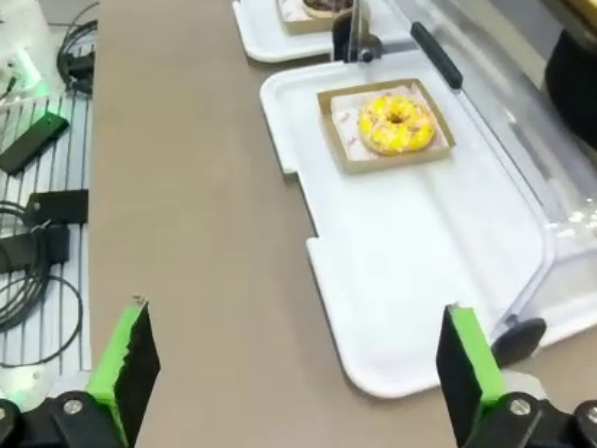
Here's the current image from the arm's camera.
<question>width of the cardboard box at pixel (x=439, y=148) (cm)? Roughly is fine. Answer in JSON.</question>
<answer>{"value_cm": 15}</answer>
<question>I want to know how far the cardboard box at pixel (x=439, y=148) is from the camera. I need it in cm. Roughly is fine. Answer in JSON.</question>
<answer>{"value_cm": 61}</answer>
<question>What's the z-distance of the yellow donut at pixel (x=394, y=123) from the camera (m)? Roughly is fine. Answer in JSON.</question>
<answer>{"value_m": 0.64}</answer>
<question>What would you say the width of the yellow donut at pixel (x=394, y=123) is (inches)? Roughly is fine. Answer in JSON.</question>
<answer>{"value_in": 4}</answer>
